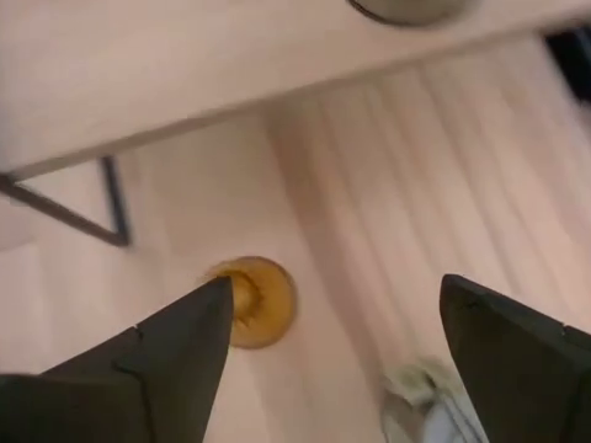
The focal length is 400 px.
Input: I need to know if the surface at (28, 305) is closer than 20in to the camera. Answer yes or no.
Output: Yes.
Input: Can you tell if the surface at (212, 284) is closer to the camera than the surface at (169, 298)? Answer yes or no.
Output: Yes.
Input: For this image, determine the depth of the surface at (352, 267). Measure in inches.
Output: 12.2
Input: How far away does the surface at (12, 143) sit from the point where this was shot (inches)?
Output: 7.1
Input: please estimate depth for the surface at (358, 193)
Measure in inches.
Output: 12.8
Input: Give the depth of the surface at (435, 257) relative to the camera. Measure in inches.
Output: 12.2
